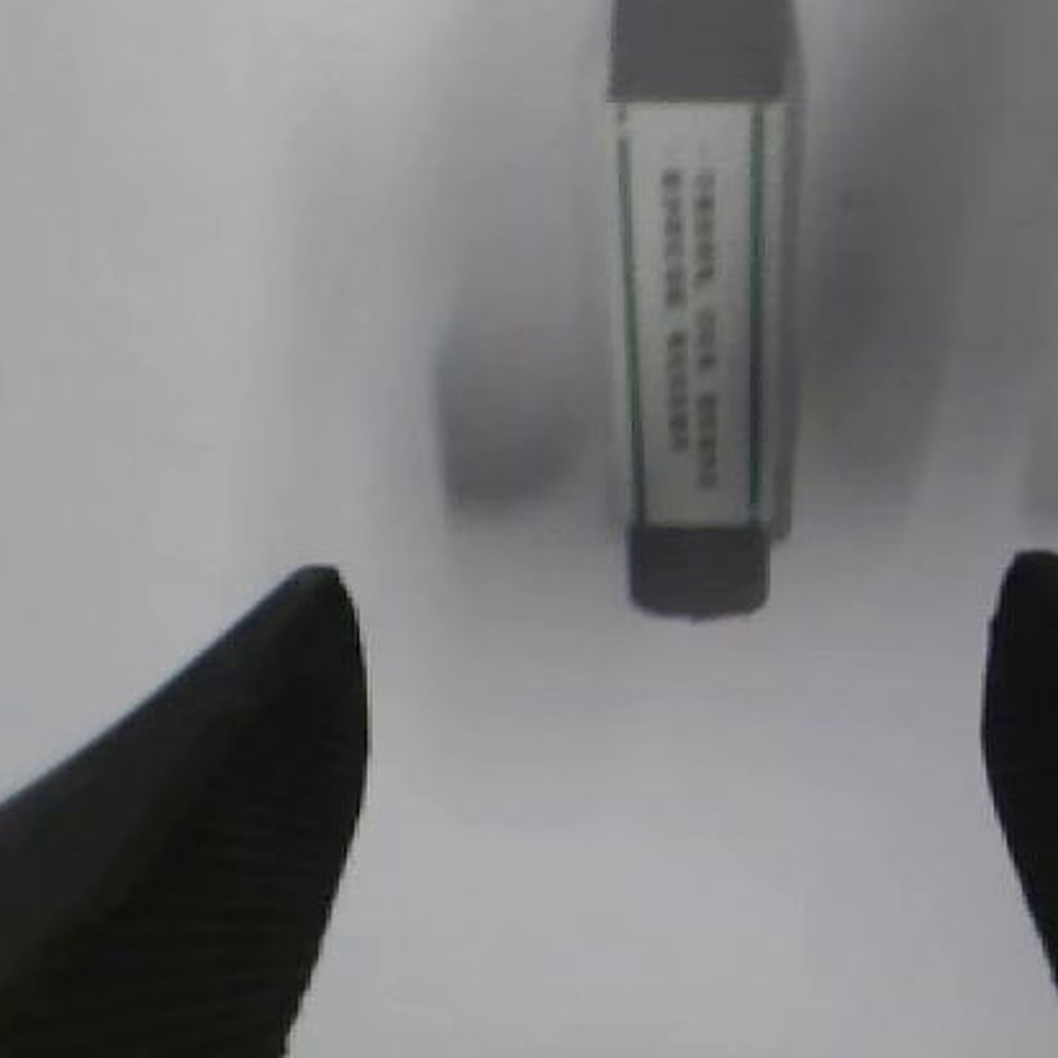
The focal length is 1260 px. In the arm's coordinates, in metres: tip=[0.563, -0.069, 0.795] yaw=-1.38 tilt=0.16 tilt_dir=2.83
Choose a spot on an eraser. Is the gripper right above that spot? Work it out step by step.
Eraser: at (702, 68)
Spot straight below the gripper: (689, 562)
Error right in the image ≈ 0.000 m
Error up in the image ≈ 0.052 m
Image right, in the arm's axes = (cos(yaw), sin(yaw)) = (cos(-1.38), sin(-1.38)) = (0.190, -0.982)
Image up, in the arm's axes = (-sin(yaw), cos(yaw)) = (0.982, 0.190)
Move = error right · image right + error up · image up = 0.000 · (0.190, -0.982) + 0.052 · (0.982, 0.190) = (0.051, 0.010) m
Target = tip + move = (0.563, -0.069) + (0.051, 0.010) = (0.614, -0.059) m
Length of the move = √(0.051² + 0.010²) = 0.052 m
Lined up (within 0.02 m)? 0.052 ≥ 0.02, so no
